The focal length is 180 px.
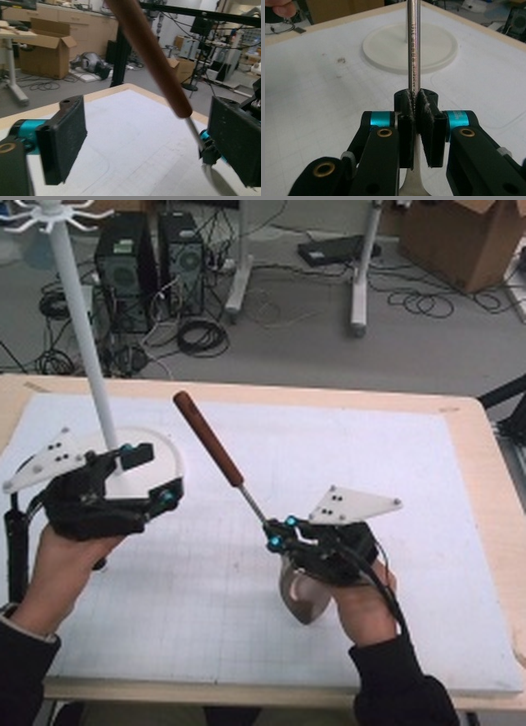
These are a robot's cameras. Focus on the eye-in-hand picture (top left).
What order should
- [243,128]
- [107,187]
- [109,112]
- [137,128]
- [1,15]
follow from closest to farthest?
1. [243,128]
2. [107,187]
3. [137,128]
4. [109,112]
5. [1,15]

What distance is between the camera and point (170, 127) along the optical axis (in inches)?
19.60

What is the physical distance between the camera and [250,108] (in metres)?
0.224

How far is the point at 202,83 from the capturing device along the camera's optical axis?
3.412m

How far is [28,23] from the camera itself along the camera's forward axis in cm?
223.7

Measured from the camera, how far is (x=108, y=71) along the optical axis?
254.0 centimetres

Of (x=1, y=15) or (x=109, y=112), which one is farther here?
(x=1, y=15)

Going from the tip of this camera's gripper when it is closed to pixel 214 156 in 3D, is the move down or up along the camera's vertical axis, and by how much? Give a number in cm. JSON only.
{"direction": "down", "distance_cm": 6.0}

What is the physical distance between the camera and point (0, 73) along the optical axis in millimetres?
2020

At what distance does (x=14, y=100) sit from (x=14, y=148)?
1.902 m

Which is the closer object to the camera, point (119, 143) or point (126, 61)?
point (119, 143)

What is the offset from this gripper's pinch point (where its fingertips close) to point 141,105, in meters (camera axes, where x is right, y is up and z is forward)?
(0.027, -0.018, 0.474)

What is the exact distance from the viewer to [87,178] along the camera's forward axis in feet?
0.990

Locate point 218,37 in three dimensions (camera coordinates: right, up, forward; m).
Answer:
(1.701, 1.163, 3.421)

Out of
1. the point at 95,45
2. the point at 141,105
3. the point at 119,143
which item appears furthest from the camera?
the point at 95,45

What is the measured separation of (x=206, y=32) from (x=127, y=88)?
3.126 m

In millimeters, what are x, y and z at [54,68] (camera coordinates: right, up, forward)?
(-942, 372, 2202)

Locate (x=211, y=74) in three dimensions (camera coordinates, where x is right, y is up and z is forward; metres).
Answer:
(1.579, 0.452, 3.442)

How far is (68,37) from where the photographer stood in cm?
221.4

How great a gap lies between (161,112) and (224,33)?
357.5cm

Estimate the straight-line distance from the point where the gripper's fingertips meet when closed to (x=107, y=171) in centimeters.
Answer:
24.9

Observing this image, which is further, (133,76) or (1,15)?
(133,76)

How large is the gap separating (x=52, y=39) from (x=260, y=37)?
3.341 meters

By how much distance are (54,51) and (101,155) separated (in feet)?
6.733

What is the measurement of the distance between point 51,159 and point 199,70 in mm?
3573

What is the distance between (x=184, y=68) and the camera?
293.2 centimetres

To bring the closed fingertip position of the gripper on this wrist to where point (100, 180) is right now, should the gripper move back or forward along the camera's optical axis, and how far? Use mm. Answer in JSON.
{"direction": "forward", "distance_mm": 190}
